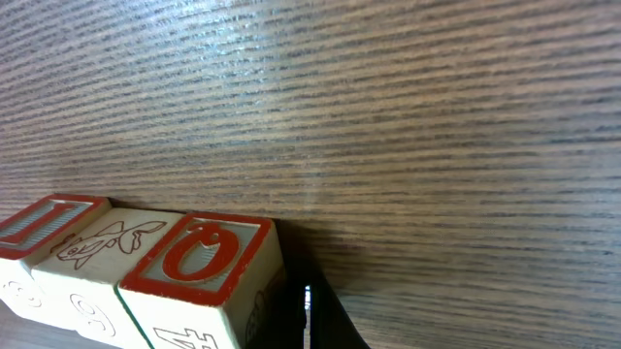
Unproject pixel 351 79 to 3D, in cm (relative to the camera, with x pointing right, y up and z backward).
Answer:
(0.9, 1.9, -6.3)

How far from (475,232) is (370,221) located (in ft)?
0.08

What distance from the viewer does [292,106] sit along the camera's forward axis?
0.07 meters

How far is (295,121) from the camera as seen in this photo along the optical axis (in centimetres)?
7.1

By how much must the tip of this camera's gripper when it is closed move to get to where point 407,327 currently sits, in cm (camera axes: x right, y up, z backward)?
(3.1, -1.2, -0.1)

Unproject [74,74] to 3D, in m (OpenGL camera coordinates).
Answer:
(-0.061, 0.026, -0.082)

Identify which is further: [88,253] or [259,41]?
[88,253]

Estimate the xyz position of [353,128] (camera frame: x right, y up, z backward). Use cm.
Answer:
(1.0, 1.0, -6.7)

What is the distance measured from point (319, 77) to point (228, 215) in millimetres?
48

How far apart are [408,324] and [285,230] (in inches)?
1.87

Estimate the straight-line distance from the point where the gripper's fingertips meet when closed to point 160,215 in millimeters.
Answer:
50

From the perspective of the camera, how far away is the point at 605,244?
65 mm

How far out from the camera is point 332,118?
68 mm

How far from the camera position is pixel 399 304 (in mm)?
92

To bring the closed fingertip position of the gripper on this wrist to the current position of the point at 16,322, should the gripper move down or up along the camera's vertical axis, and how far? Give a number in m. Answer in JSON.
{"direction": "down", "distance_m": 0.065}

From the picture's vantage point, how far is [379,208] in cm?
7.6

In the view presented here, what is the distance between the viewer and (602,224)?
0.206 ft

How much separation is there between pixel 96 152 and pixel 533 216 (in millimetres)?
117

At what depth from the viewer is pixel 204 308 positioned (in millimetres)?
64

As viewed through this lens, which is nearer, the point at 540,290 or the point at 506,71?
the point at 506,71

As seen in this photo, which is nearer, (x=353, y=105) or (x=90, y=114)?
(x=353, y=105)

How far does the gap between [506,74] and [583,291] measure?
5.6cm

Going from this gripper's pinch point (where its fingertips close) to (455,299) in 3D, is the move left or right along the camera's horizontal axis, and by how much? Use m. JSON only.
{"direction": "right", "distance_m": 0.040}

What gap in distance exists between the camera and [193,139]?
8.2cm

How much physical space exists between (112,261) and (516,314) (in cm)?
10.6
